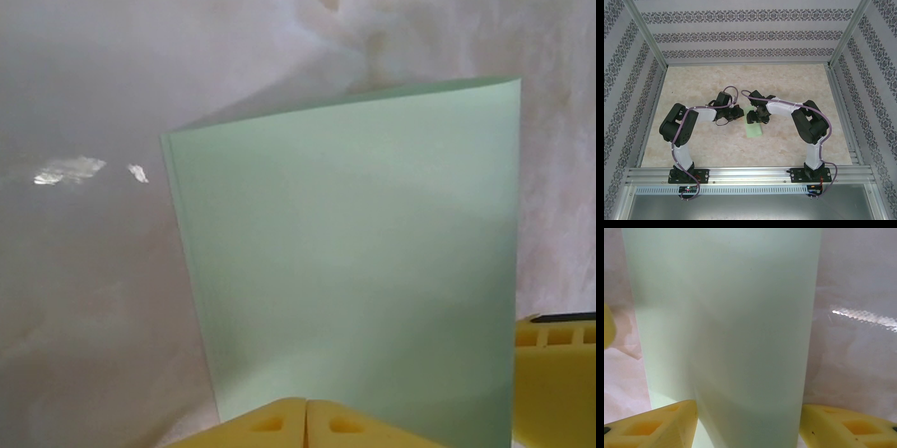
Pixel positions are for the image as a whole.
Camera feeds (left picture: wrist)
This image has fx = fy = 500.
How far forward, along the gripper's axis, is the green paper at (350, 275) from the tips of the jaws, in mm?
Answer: 20
